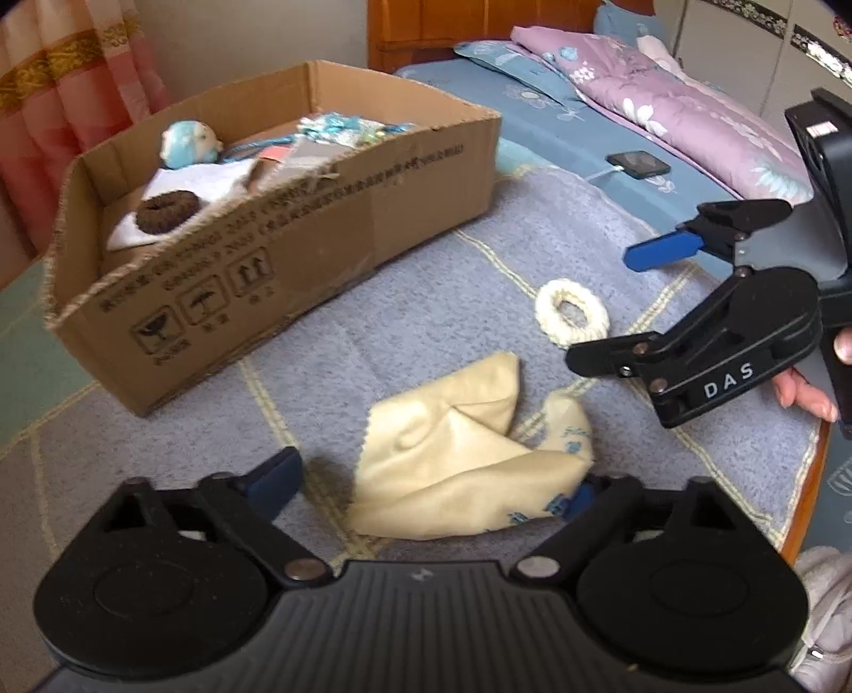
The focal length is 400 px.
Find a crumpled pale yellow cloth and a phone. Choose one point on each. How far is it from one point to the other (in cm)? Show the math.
Crumpled pale yellow cloth: pixel (458, 464), depth ~ 14.3 cm
Phone: pixel (639, 163), depth ~ 59.4 cm
Gap across the image ~ 56.4 cm
Depth gap = 59.4 - 14.3 = 45.1 cm
Distance = sqrt(gap across the image**2 + depth gap**2) = sqrt(56.4**2 + 45.1**2) = 72.2 cm
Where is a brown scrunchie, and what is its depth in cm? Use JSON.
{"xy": [168, 211], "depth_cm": 20.2}
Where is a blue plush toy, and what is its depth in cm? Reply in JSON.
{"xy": [189, 142], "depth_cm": 25.1}
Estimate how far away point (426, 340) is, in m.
0.20
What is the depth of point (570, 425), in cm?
14.9
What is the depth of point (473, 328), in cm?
20.6
